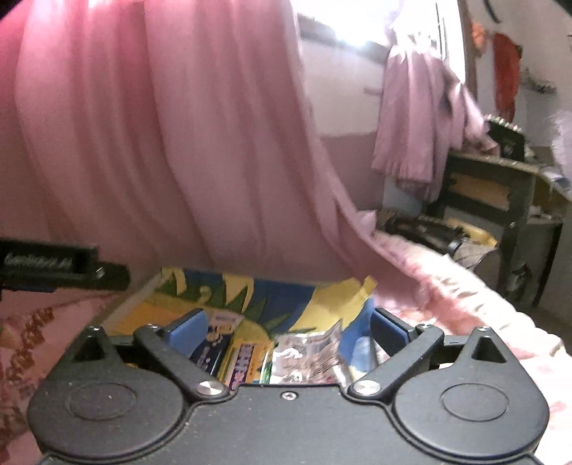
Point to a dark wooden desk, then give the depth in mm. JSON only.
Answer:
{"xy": [501, 193], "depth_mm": 556}

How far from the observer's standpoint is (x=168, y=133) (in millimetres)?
366

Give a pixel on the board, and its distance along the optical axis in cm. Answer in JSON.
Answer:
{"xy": [150, 315], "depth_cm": 35.4}

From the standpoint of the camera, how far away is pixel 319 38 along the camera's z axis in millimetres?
516

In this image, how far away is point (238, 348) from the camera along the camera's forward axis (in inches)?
11.61

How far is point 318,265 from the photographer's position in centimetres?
48.4

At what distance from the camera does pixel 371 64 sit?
590mm

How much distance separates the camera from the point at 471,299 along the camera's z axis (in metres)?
0.325

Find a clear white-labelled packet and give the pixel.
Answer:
(307, 358)

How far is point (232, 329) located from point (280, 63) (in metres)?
0.407

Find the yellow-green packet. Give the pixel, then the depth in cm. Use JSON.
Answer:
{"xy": [247, 365], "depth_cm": 26.8}

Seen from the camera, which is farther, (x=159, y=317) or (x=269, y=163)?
(x=269, y=163)

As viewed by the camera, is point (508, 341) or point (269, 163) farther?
point (269, 163)

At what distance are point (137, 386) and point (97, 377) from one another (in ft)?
0.044

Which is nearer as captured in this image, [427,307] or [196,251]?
[427,307]

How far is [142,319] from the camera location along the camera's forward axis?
0.340 m

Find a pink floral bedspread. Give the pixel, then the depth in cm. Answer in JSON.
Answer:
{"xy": [465, 297], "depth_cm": 33.0}

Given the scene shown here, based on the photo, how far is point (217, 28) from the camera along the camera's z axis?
33.5 cm

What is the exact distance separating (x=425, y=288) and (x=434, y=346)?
1.104ft

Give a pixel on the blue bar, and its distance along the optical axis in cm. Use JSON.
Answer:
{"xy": [211, 351], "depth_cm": 28.8}

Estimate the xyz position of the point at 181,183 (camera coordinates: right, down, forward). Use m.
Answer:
(-0.175, -0.103, 0.402)

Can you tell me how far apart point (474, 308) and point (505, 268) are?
39.1 centimetres

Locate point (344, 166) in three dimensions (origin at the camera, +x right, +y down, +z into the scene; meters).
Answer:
(0.144, -0.209, 0.663)
